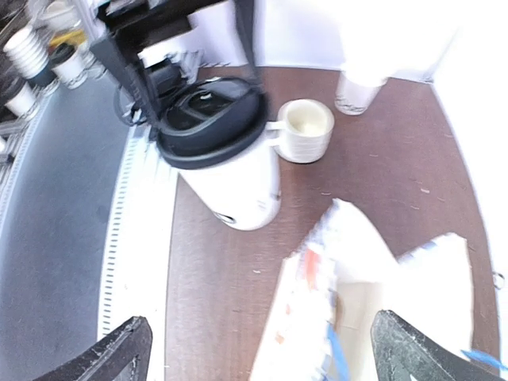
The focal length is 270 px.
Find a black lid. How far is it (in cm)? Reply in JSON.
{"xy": [64, 51], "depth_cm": 52.8}
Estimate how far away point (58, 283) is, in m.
0.404
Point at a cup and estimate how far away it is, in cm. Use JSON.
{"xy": [304, 126], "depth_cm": 51.5}
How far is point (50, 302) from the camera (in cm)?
38.7
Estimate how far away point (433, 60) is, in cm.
65.1
